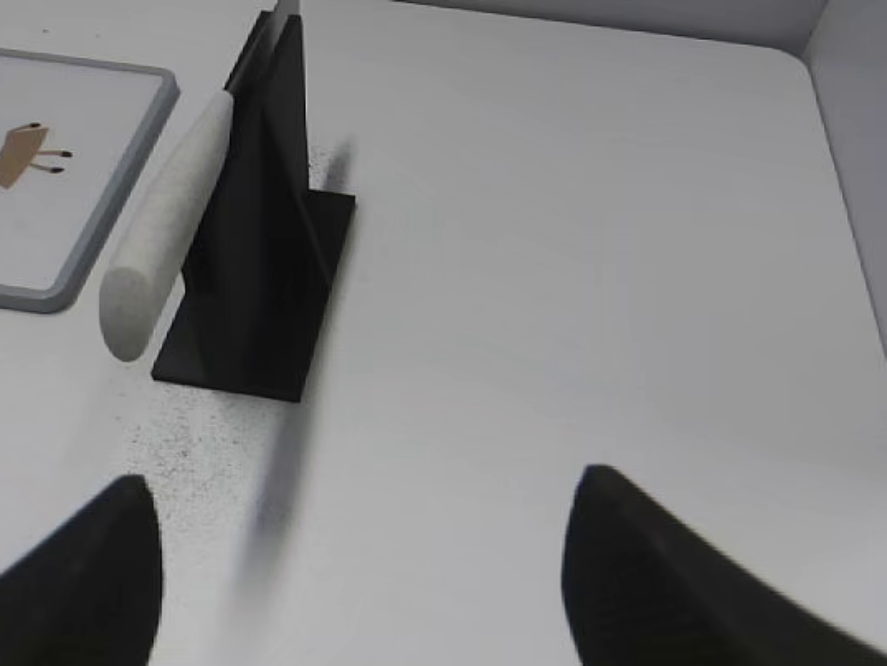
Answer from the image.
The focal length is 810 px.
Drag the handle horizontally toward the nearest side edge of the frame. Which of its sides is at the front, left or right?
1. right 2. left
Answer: 2
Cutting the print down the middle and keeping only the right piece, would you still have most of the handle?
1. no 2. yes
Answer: 1
